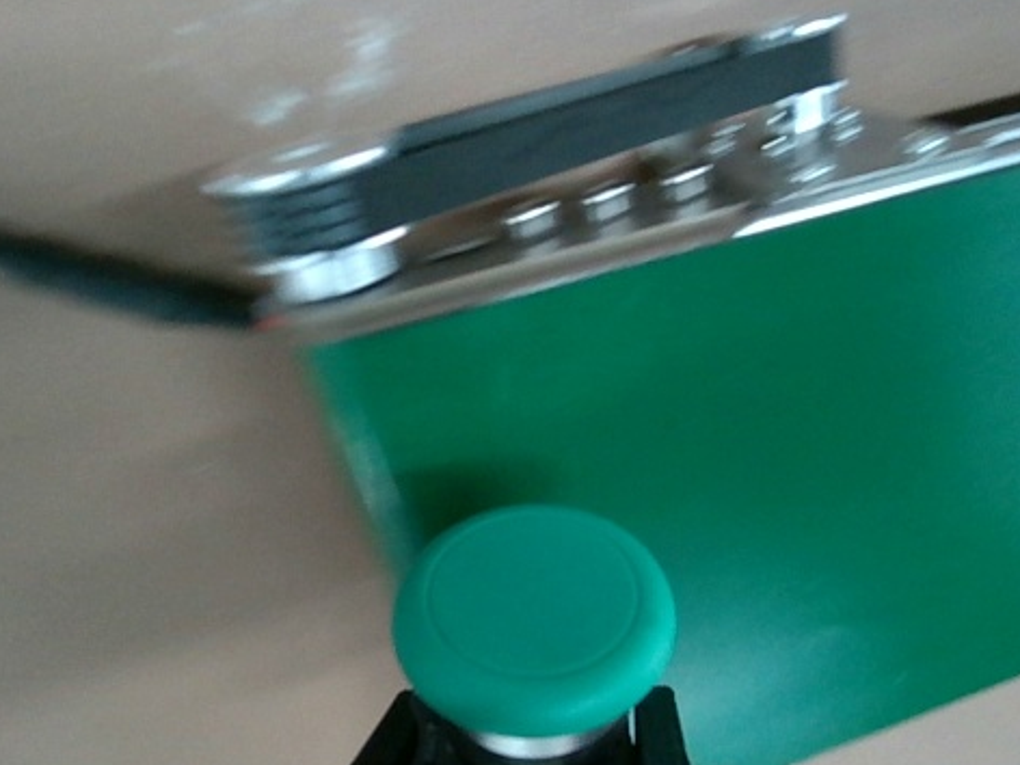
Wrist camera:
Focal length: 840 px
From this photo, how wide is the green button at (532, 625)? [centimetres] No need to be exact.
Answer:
4
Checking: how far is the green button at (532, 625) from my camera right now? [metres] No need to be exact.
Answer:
0.12
